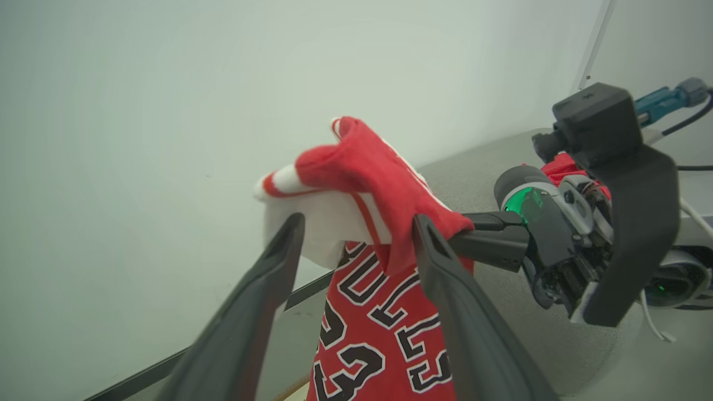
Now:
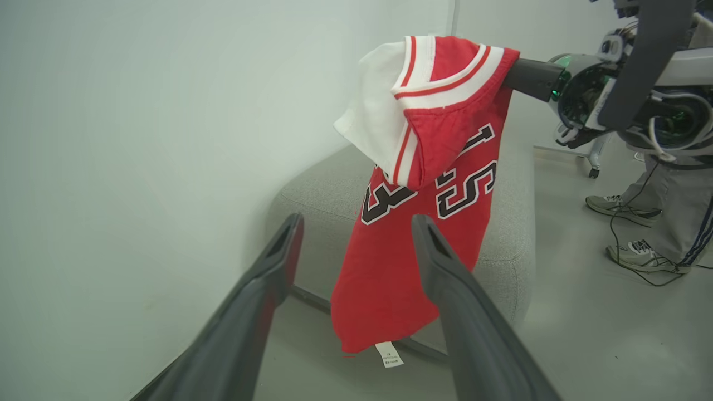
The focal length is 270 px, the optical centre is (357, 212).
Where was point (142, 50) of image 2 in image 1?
[325, 53]
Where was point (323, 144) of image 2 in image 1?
[435, 151]
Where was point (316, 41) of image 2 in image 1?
[454, 56]
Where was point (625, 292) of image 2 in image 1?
out of view
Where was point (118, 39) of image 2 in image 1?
[313, 43]
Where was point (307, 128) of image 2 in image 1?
[425, 134]
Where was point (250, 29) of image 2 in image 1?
[403, 43]
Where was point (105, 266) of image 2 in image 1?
[258, 209]
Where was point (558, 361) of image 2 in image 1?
out of view
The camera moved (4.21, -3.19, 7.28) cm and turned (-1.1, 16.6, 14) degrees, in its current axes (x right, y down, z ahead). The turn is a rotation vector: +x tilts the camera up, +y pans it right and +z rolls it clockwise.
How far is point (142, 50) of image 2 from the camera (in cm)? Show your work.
Match in image 1: (325, 53)
Lens distortion: too large to triangulate
Estimated depth ~ 36.4 cm
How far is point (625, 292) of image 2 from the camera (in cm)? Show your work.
Match in image 1: out of view, so can't triangulate
Estimated depth ~ 76.1 cm
